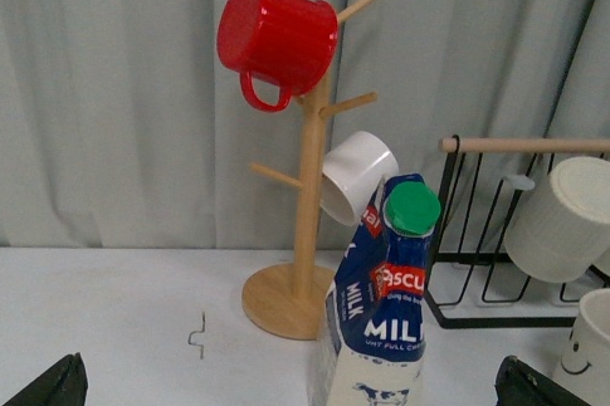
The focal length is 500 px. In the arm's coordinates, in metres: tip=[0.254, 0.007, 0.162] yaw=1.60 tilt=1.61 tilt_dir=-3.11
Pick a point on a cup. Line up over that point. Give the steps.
Cup: at (277, 35)
Spot straight below the gripper: below the picture
Gap right in the picture ≈ 0.020 m
Gap up in the picture ≈ 0.303 m
Picture right, in the arm's axes = (cos(yaw), sin(yaw)) = (cos(1.60), sin(1.60)) = (-0.029, 1.000)
Picture up, in the arm's axes = (-sin(yaw), cos(yaw)) = (-1.000, -0.029)
Move = gap right · picture right + gap up · picture up = 0.020 · (-0.029, 1.000) + 0.303 · (-1.000, -0.029) = (-0.304, 0.011) m
New position = tip + move = (0.254, 0.007) + (-0.304, 0.011) = (-0.050, 0.018) m
Length of the move = √((-0.304)² + 0.011²) = 0.304 m
Lined up before the move (within 0.02 m)? 0.304 ≥ 0.02, so no
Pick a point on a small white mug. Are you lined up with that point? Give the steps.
Small white mug: at (355, 165)
Spot straight below the gripper: below the picture
Gap right in the picture ≈ 0.104 m
Gap up in the picture ≈ 0.365 m
Picture right, in the arm's axes = (cos(yaw), sin(yaw)) = (cos(1.60), sin(1.60)) = (-0.029, 1.000)
Picture up, in the arm's axes = (-sin(yaw), cos(yaw)) = (-1.000, -0.029)
Move = gap right · picture right + gap up · picture up = 0.104 · (-0.029, 1.000) + 0.365 · (-1.000, -0.029) = (-0.368, 0.093) m
New position = tip + move = (0.254, 0.007) + (-0.368, 0.093) = (-0.114, 0.100) m
Length of the move = √((-0.368)² + 0.093²) = 0.380 m
Lined up (within 0.02 m)? 0.380 ≥ 0.02, so no
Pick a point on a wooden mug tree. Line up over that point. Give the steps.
Wooden mug tree: at (282, 296)
Spot straight below the gripper: below the picture
Gap right in the picture ≈ 0.046 m
Gap up in the picture ≈ 0.368 m
Picture right, in the arm's axes = (cos(yaw), sin(yaw)) = (cos(1.60), sin(1.60)) = (-0.029, 1.000)
Picture up, in the arm's axes = (-sin(yaw), cos(yaw)) = (-1.000, -0.029)
Move = gap right · picture right + gap up · picture up = 0.046 · (-0.029, 1.000) + 0.368 · (-1.000, -0.029) = (-0.369, 0.035) m
New position = tip + move = (0.254, 0.007) + (-0.369, 0.035) = (-0.115, 0.042) m
Length of the move = √((-0.369)² + 0.035²) = 0.371 m
Lined up before the move (within 0.02 m)? 0.371 ≥ 0.02, so no
